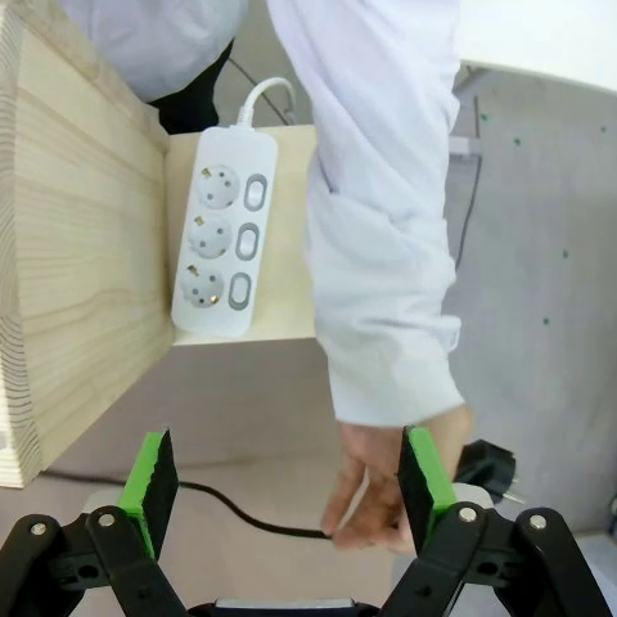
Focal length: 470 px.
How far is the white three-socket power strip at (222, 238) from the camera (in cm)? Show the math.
Physical span ≈ 17.9 cm
Edge pixels: (208, 335), (240, 126)
Span in pixels = sqrt((240 - 208)^2 + (335 - 126)^2) = 211 px
Distance = focal length * physical span / span in pixels = 470 * 17.9 / 211 = 39.9 cm
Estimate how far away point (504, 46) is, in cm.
46.1
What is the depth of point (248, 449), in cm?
49.9
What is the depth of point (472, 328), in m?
1.41
